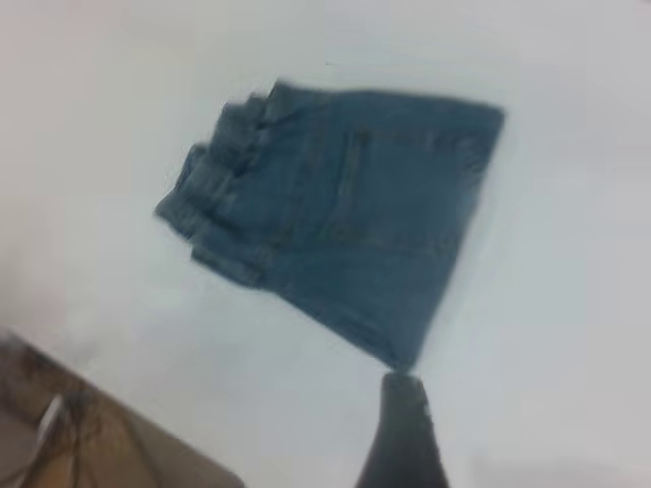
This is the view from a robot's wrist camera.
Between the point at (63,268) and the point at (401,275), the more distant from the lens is the point at (63,268).
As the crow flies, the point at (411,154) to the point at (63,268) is 38.7 centimeters.
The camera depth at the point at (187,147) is 68.3 centimeters.
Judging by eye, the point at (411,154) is 60.4 centimeters from the camera.
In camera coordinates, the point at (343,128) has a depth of 62.6 centimeters.
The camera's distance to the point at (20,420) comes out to 62.8 centimeters.
